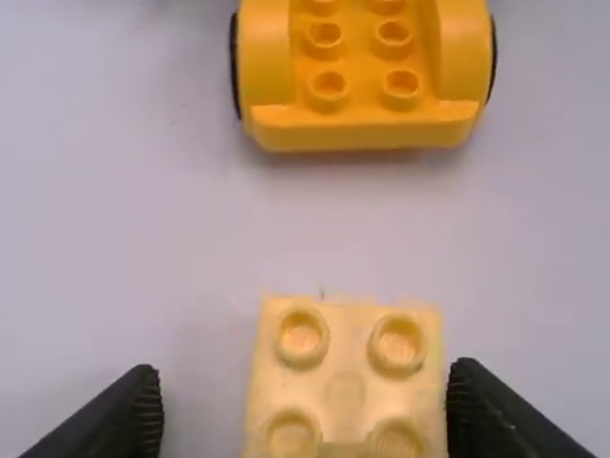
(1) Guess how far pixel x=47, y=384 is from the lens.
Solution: 0.105 m
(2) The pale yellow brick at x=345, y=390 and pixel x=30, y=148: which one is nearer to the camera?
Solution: the pale yellow brick at x=345, y=390
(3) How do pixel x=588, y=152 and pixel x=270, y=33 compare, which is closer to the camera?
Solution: pixel x=270, y=33
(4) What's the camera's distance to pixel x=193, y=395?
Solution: 0.104 m
